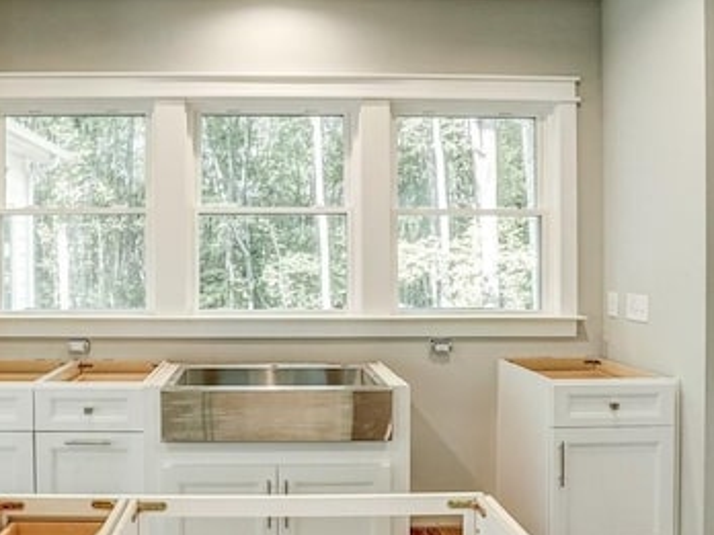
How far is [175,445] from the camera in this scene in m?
2.49

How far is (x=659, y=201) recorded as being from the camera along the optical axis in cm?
307

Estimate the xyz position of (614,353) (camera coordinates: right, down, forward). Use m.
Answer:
(1.21, 0.42, 3.42)

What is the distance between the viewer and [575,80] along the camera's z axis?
11.5 feet

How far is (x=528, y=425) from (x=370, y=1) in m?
2.11

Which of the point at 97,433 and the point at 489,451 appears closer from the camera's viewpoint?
the point at 97,433

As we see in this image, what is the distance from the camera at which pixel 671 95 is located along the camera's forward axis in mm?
3008

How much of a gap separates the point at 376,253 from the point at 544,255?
2.87ft

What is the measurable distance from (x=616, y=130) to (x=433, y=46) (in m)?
0.95

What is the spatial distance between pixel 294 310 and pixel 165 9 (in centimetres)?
158

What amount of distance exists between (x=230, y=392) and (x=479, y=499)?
3.85 feet

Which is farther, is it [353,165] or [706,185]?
[353,165]

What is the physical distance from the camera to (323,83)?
331 centimetres

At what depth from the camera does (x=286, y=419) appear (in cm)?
251

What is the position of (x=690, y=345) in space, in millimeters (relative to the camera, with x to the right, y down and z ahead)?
(1287, 314, 2855)

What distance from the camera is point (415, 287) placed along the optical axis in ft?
11.5

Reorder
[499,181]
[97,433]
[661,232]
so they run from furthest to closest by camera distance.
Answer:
[499,181] > [661,232] > [97,433]

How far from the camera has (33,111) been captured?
3192 mm

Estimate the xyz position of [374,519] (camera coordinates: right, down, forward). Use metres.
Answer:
(0.06, 0.97, 2.59)

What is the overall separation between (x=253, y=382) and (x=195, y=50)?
1617mm

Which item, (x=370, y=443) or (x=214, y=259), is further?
(x=214, y=259)

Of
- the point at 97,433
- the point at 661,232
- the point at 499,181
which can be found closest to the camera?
the point at 97,433

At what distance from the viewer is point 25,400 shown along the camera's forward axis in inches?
97.2
